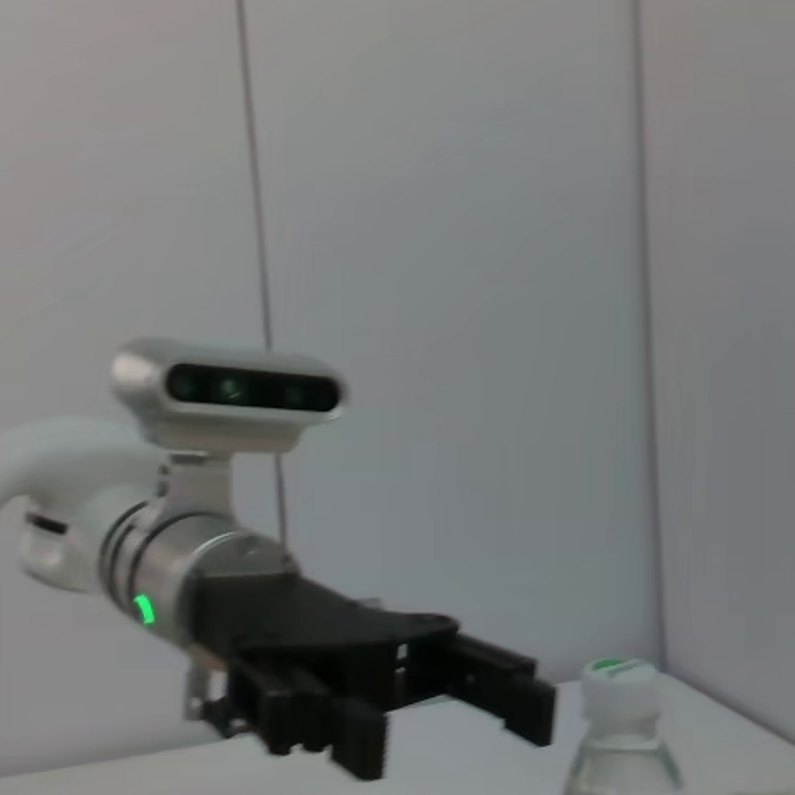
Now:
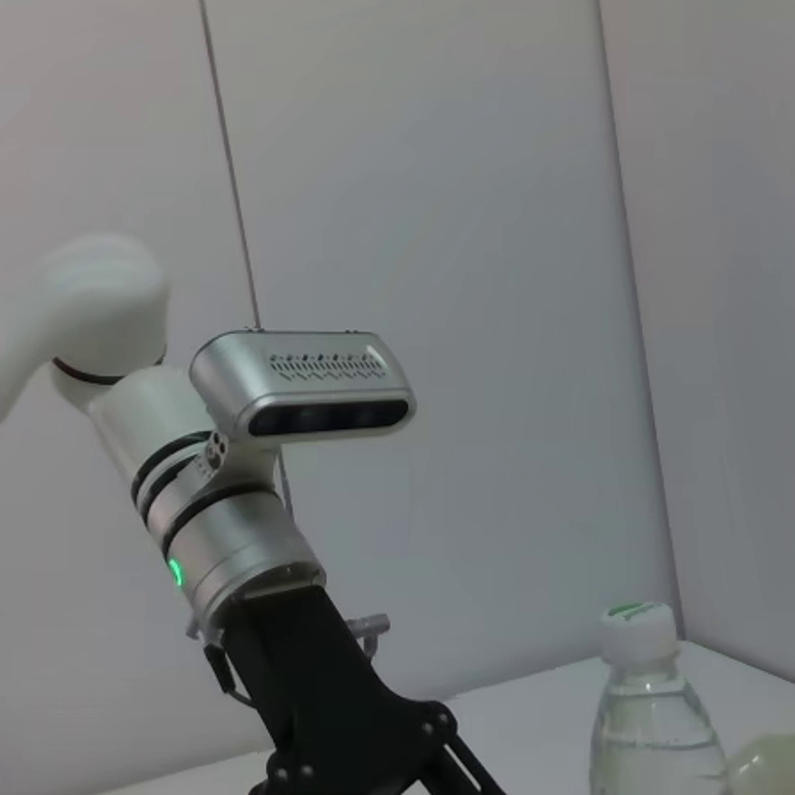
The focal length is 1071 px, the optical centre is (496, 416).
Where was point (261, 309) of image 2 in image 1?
[280, 304]
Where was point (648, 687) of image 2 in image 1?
[625, 744]
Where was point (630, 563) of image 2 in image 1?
[622, 592]
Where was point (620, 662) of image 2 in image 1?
[599, 718]
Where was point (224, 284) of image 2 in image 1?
[245, 276]
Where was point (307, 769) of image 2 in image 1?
moved
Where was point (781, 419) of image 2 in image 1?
[787, 469]
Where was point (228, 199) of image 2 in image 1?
[257, 191]
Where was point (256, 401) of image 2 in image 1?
moved
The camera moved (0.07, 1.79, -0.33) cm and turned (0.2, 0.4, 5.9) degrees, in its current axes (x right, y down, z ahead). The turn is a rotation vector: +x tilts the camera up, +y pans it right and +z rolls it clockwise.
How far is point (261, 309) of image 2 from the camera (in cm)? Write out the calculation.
Match in image 1: (280, 304)
Lens distortion: small
Corrected for the turn = (280, 304) rotated by (-0.2, -0.4, -5.9) degrees = (262, 331)
Shift in y = 331 - 309 = 22 px
Pixels from centre = 331 - 416 = -85 px
Depth = (focal length * move down - pixels from centre * move ahead) / shift = (1071 * 1.79 - (-85) * (-0.33)) / 22 = (1917.09 - 28.05) / 22 = 1889.04 / 22 = 85.9 cm
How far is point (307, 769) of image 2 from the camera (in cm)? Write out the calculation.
Match in image 1: it moved, so can't triangulate
Estimated depth: about 39.4 cm
